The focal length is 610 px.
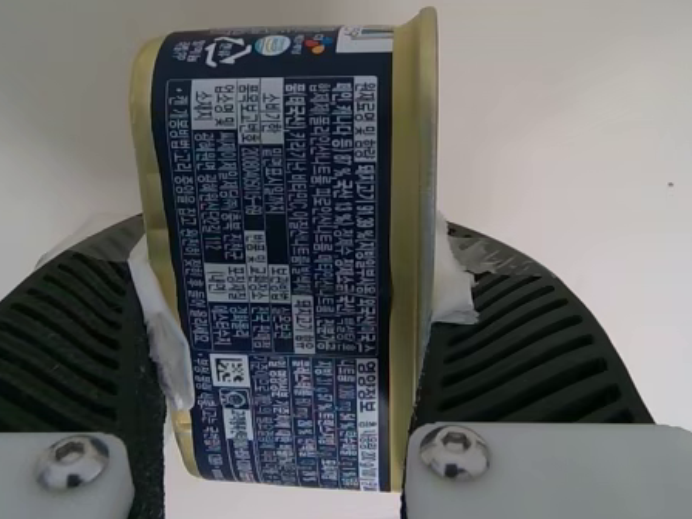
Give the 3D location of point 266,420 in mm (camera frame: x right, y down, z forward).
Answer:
(-14, 29, 111)

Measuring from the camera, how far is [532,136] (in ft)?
0.669

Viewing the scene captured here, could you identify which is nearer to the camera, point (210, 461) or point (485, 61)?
point (210, 461)

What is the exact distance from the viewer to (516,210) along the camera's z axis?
21.2cm

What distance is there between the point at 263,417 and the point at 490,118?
5.16 inches

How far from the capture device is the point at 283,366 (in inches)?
4.13

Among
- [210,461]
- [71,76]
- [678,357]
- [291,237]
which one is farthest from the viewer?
[678,357]

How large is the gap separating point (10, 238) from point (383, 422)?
0.134 m

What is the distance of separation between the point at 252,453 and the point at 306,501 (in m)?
0.142

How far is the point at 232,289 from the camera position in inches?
3.87

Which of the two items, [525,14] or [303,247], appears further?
[525,14]

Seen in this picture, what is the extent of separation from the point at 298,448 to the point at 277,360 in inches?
0.81

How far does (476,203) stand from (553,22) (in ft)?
0.208

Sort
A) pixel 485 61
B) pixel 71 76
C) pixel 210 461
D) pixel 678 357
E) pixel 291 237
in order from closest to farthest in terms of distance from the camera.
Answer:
1. pixel 291 237
2. pixel 210 461
3. pixel 71 76
4. pixel 485 61
5. pixel 678 357

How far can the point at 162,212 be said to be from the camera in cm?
9.5

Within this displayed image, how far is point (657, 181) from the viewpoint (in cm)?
22.0

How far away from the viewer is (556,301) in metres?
0.093

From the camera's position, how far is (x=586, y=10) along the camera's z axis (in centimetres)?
19.2

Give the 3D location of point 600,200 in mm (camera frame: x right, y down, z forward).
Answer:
(92, -22, 218)

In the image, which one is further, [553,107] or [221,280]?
[553,107]

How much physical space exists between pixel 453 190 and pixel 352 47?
0.123 meters

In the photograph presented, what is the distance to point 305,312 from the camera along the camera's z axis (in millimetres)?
99

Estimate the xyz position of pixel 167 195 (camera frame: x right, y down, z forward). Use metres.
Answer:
(-0.028, -0.010, 0.094)
